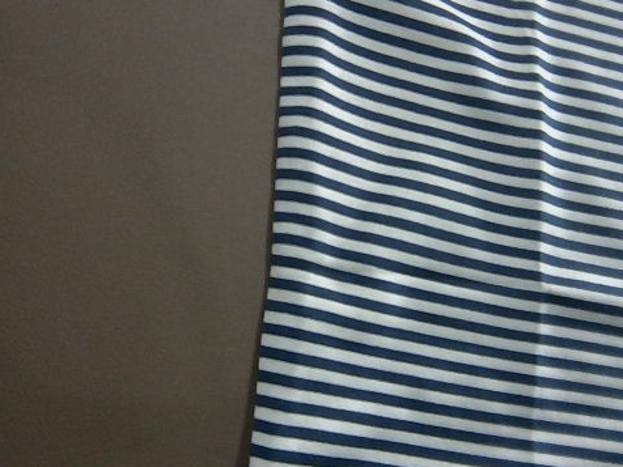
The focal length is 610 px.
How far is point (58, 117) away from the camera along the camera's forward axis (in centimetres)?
16.5

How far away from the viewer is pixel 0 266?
0.156 m

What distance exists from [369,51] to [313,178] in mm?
46

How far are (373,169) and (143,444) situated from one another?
0.101 meters

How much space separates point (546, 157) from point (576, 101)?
0.98 inches

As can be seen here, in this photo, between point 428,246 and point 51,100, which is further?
point 428,246

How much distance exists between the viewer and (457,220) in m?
0.189

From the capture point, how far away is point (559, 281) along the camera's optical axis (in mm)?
193

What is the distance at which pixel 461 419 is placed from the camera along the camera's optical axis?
0.596 feet

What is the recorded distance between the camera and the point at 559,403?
189mm

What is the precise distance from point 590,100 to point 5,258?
18.7 centimetres

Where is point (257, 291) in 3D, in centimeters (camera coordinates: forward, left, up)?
(17.3, 1.5, -1.6)

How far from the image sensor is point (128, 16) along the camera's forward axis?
17.3cm

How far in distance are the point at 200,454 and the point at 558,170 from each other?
0.139m

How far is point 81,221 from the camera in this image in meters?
0.163

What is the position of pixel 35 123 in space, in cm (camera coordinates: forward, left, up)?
(16.3, 7.6, 3.0)

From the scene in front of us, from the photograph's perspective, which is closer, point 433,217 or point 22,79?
point 22,79

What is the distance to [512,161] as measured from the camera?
19.6 centimetres

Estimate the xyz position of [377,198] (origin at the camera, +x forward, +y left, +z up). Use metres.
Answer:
(0.184, -0.020, 0.011)

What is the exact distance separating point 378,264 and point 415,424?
1.83 inches
